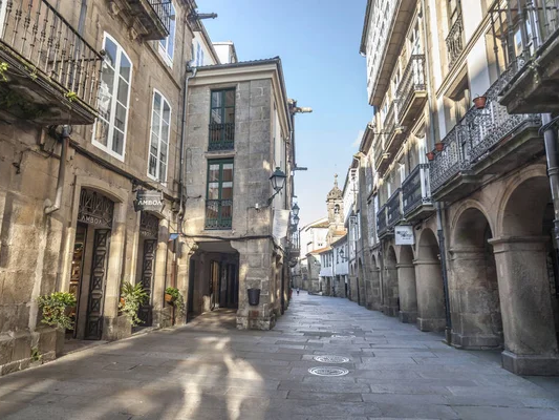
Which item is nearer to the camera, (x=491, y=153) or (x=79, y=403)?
(x=79, y=403)

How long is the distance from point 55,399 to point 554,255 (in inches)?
446

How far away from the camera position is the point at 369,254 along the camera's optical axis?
72.5ft

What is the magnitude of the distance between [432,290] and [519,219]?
5.34 m

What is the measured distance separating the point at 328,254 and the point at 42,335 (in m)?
41.9

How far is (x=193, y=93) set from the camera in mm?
13563

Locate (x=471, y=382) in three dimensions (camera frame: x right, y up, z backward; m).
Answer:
(2.99, -2.68, -5.63)

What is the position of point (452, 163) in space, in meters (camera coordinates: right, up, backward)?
(3.93, 1.06, -8.23)

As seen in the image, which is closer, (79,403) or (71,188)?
(79,403)

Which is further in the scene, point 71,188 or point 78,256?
point 78,256

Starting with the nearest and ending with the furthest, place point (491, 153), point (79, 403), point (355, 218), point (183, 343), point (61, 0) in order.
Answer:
point (79, 403), point (491, 153), point (61, 0), point (183, 343), point (355, 218)

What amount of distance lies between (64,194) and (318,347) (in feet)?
21.0

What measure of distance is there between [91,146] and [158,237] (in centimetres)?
400

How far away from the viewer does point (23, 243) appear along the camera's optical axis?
6098mm

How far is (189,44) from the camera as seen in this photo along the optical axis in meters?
14.0

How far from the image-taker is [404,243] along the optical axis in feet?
38.5

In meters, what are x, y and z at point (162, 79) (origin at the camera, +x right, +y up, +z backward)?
(-3.75, 4.17, -11.63)

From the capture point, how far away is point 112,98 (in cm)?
894

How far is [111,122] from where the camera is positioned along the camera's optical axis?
885 cm

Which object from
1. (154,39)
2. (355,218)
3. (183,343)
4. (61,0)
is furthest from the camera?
(355,218)

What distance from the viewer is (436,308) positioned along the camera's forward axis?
11.4 meters

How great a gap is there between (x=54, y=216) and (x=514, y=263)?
8.45 meters

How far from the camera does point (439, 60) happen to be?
10.2 meters
